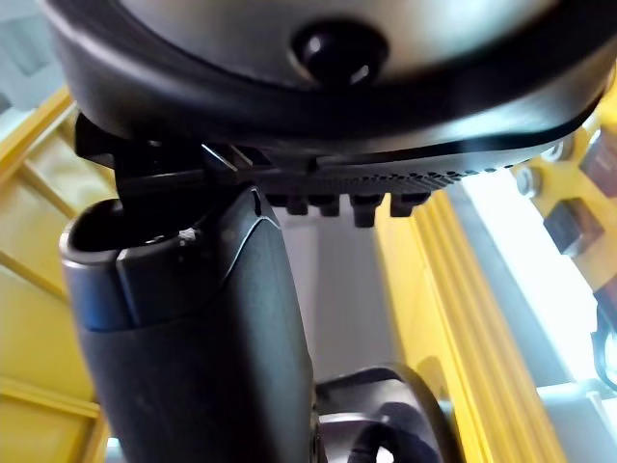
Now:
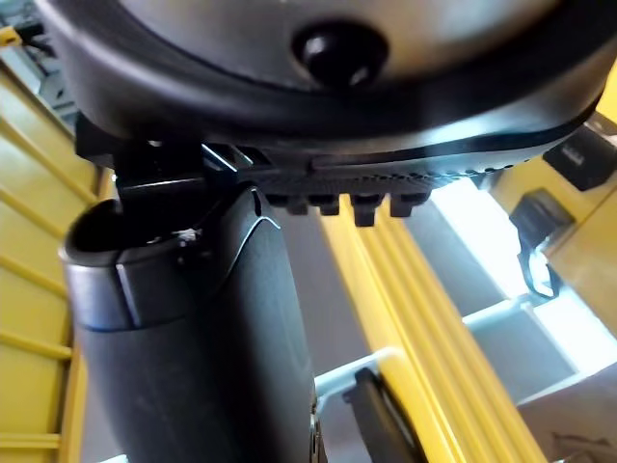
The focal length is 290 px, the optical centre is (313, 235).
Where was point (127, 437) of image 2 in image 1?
on the gripper
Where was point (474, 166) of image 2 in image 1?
on the gripper
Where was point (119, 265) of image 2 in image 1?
on the gripper
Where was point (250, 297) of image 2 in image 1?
on the gripper
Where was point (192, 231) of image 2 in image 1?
on the gripper
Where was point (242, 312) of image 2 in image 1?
on the gripper
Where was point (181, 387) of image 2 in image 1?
on the gripper
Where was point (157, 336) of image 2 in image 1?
on the gripper
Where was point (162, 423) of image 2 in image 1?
on the gripper
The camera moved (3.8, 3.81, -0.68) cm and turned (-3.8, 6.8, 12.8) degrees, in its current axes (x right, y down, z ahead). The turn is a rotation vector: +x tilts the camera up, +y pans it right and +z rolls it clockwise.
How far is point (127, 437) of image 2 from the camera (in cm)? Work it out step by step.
Same point in image 1: it moves with the camera, so can't triangulate
Depth by eye ≈ 6.1 cm
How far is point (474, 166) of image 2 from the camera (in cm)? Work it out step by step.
Same point in image 1: it moves with the camera, so can't triangulate
Depth by eye ≈ 7.0 cm
